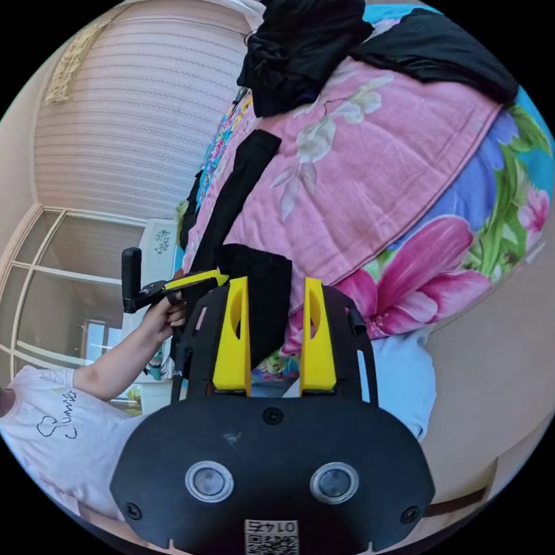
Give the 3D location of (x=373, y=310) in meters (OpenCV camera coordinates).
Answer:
(0.085, 0.029, 0.141)

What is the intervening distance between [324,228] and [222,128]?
4.475 feet

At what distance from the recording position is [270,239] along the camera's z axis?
0.22 meters

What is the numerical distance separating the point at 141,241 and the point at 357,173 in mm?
2210

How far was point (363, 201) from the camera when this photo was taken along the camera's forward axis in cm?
13.1

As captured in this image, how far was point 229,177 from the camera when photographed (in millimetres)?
428

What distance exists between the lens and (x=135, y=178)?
1.34 metres

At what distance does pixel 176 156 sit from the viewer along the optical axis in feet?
4.51

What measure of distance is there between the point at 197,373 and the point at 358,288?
13.5 centimetres

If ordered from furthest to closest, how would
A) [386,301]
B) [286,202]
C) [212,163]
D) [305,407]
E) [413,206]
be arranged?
1. [212,163]
2. [286,202]
3. [386,301]
4. [413,206]
5. [305,407]

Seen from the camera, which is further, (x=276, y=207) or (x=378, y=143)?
(x=276, y=207)

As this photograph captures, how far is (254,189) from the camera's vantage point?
0.943 feet

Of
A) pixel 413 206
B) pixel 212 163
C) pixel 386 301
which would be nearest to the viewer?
pixel 413 206

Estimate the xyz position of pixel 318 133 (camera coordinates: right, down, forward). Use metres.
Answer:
(0.051, -0.176, 0.170)

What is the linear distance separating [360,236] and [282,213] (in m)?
0.11

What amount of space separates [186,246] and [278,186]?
114.5 centimetres

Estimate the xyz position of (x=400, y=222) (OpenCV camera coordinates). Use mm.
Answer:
(93, -42, 111)

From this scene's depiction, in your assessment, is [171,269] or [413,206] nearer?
[413,206]

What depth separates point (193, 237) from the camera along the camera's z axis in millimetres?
817

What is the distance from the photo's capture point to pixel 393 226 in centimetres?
11.5

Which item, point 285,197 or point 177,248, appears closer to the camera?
point 285,197

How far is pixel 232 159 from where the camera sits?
465mm

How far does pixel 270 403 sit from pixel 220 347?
34 millimetres
